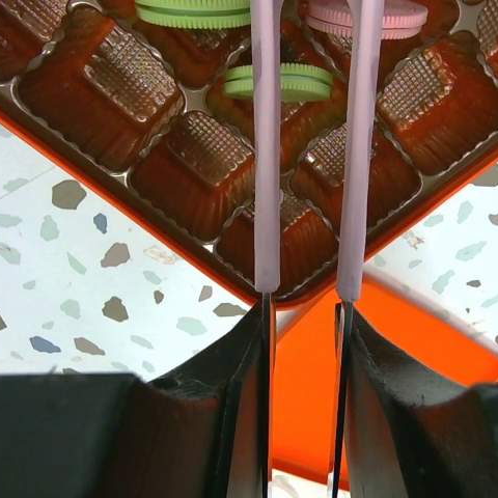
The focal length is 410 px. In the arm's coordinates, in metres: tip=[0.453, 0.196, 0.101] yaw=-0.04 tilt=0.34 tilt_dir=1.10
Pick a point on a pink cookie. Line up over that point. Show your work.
Pink cookie: at (329, 16)
Spot straight below the gripper: (283, 203)
Gap right in the picture: about 0.014 m
Gap up in the picture: about 0.091 m
Picture right, in the arm's axes = (cos(yaw), sin(yaw)) = (cos(-0.04), sin(-0.04)) = (0.999, -0.040)
Picture up, in the arm's axes = (-sin(yaw), cos(yaw)) = (0.040, 0.999)
Move = gap right * picture right + gap up * picture up = 0.014 * (0.999, -0.040) + 0.091 * (0.040, 0.999) = (0.018, 0.090) m
Goal = tip + move = (0.453, 0.196) + (0.018, 0.090) = (0.471, 0.286) m
Length of the move = sqrt(0.018^2 + 0.090^2) = 0.092 m
Lined up before the move (within 0.02 m)? 0.092 >= 0.02, so no
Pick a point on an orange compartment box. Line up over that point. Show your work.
Orange compartment box: at (115, 93)
Spot straight below the gripper: (283, 203)
Gap right in the picture: about -0.071 m
Gap up in the picture: about 0.060 m
Picture right, in the arm's axes = (cos(yaw), sin(yaw)) = (cos(-0.04), sin(-0.04)) = (0.999, -0.040)
Picture up, in the arm's axes = (-sin(yaw), cos(yaw)) = (0.040, 0.999)
Move = gap right * picture right + gap up * picture up = -0.071 * (0.999, -0.040) + 0.060 * (0.040, 0.999) = (-0.069, 0.063) m
Goal = tip + move = (0.453, 0.196) + (-0.069, 0.063) = (0.384, 0.259) m
Length of the move = sqrt((-0.069)^2 + 0.063^2) = 0.093 m
Lined up before the move (within 0.02 m)? 0.093 >= 0.02, so no
